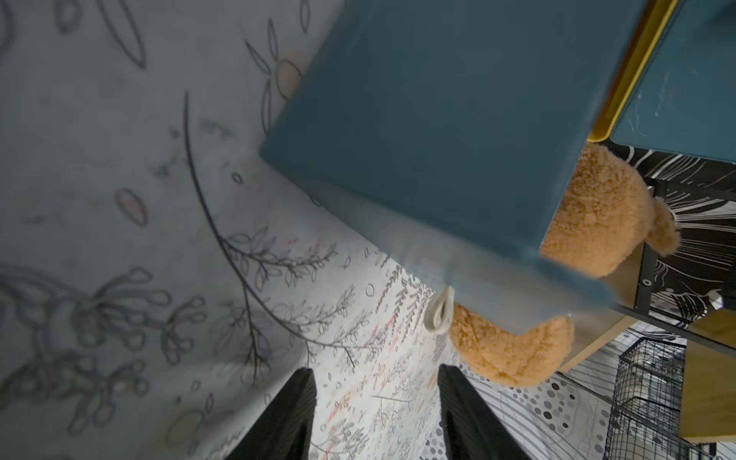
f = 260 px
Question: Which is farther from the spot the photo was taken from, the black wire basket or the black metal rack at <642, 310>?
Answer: black wire basket

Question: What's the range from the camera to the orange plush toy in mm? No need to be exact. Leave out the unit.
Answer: 232

